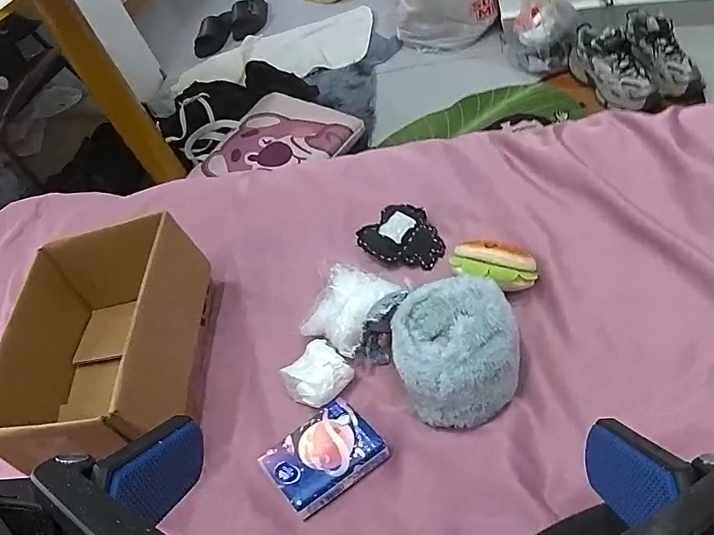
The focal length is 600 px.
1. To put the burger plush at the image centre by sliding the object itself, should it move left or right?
left
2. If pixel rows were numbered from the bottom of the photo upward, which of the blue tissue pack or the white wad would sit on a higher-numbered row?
the white wad
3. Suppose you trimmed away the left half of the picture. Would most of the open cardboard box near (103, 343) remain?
no
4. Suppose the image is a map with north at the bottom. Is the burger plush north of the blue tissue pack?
no
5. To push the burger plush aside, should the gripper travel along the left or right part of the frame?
right
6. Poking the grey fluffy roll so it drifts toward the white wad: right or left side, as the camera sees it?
right
